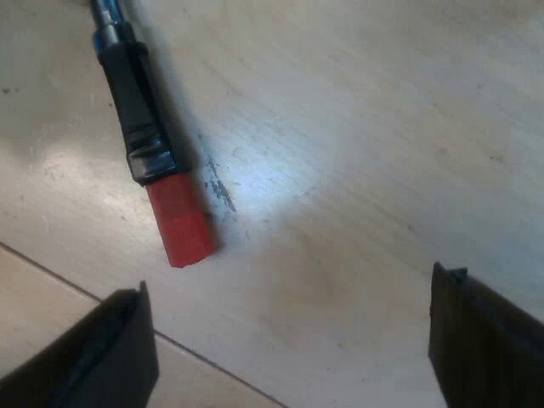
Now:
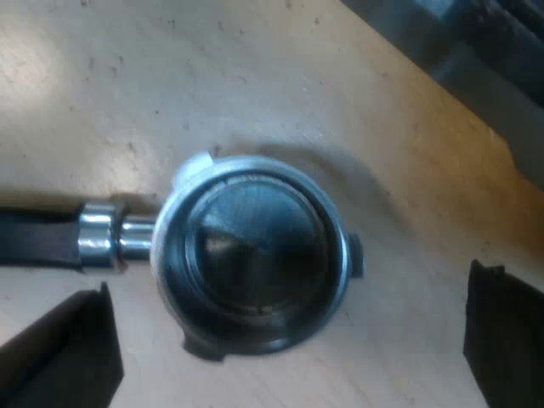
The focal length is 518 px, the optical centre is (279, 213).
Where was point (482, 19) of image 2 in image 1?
out of view
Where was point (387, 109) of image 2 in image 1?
out of view
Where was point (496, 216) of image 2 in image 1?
out of view
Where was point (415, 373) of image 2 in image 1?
[234, 36]
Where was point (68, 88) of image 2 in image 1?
out of view
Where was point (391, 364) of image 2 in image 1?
[217, 34]
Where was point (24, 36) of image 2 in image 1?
out of view
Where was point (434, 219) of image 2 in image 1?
out of view
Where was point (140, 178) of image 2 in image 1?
out of view
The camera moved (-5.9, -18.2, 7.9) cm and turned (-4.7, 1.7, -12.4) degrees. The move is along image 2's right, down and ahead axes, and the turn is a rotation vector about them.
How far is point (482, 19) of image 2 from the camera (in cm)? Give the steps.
Same point in image 1: out of view, so can't triangulate
Depth by eye ≈ 12.3 cm
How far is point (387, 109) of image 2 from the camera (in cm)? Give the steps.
Same point in image 1: out of view, so can't triangulate
Depth by eye ≈ 18.1 cm
